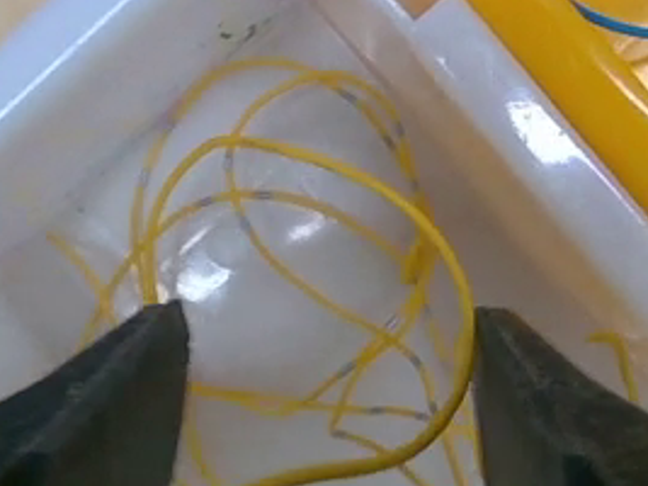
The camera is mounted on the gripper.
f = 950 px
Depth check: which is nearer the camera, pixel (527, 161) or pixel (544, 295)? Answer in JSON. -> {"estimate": "pixel (527, 161)"}
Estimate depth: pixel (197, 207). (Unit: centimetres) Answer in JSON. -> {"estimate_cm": 21.3}
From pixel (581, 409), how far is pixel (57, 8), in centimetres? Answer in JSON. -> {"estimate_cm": 9.2}
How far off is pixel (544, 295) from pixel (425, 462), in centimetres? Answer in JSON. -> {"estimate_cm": 4.6}
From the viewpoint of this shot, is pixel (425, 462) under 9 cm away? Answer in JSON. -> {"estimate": false}
